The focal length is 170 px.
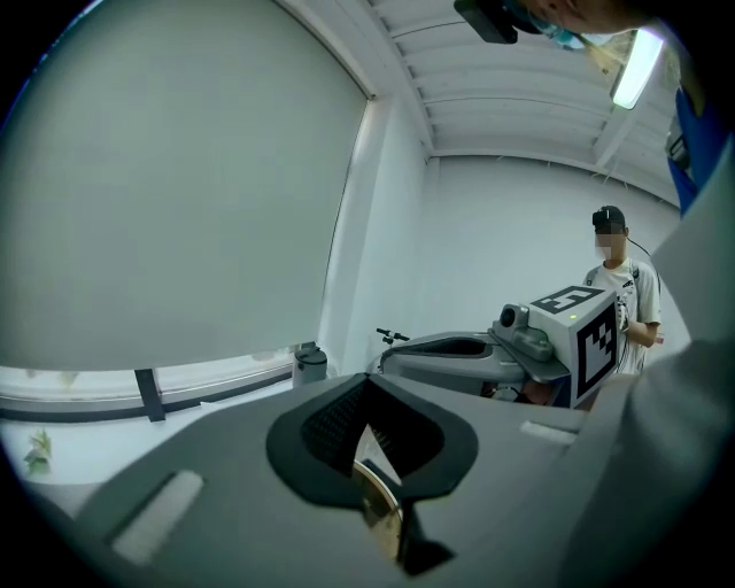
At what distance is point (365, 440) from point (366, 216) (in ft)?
5.280

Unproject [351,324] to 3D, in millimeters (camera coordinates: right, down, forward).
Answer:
(-98, 217, 1051)

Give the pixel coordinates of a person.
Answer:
(621, 287)

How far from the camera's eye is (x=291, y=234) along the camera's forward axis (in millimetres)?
828

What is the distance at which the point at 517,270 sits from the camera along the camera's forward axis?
145.5cm

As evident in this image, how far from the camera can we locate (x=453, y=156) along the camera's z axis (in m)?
1.758

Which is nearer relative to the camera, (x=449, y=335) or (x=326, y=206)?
(x=449, y=335)

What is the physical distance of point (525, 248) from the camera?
4.631ft

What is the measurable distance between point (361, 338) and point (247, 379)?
76.9 cm

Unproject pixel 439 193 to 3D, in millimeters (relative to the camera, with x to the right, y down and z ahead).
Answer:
(857, -1152, 1845)

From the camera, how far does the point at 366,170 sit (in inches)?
40.69

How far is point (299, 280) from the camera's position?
0.924 m

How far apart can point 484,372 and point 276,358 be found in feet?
4.556

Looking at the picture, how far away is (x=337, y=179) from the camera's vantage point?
1011 mm

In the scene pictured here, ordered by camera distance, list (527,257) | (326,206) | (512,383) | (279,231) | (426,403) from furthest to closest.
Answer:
(527,257) → (326,206) → (279,231) → (512,383) → (426,403)

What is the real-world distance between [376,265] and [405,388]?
111.4cm

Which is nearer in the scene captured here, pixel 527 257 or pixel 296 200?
pixel 296 200

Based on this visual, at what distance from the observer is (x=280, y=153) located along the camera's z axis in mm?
656
